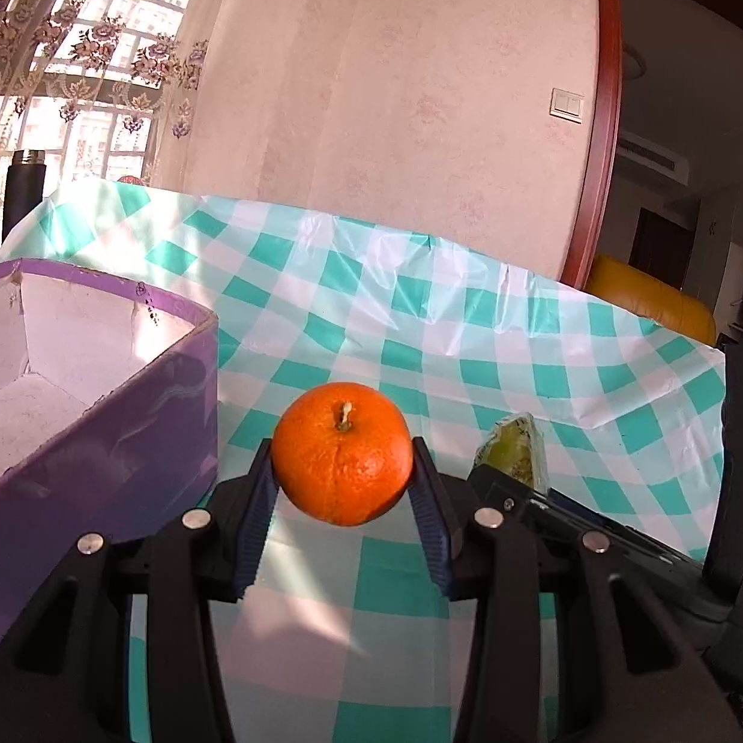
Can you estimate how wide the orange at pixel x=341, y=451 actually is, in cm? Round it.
Around 4 centimetres across.
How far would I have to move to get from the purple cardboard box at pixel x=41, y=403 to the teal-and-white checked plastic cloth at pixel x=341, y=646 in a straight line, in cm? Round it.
Approximately 30 centimetres.
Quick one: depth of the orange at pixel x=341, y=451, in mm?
The orange at pixel x=341, y=451 sits about 99 millimetres away.
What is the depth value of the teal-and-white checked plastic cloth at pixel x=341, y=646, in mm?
It's about 145 millimetres away.
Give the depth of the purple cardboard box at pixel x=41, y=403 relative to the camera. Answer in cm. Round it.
I'd say 24 centimetres.
